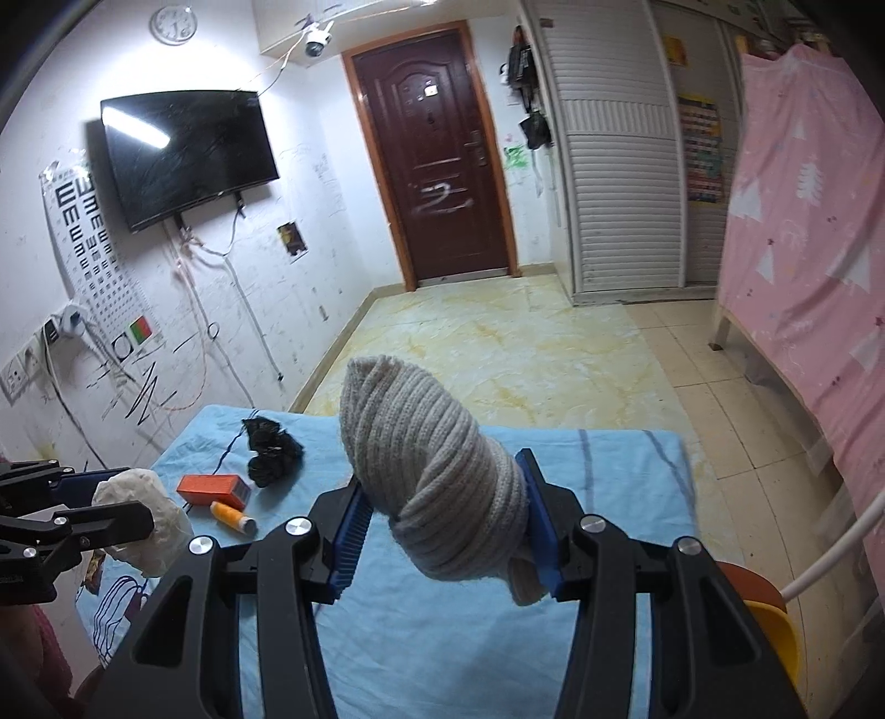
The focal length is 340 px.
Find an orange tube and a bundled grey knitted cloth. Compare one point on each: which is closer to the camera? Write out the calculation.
Orange tube: at (222, 512), depth ≈ 23.7 cm
Bundled grey knitted cloth: at (449, 490), depth ≈ 8.6 cm
Compare the depths: 8.6 < 23.7
Closer: bundled grey knitted cloth
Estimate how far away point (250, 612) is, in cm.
17.3
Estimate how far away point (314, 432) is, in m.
0.325
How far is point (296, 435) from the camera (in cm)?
32.8
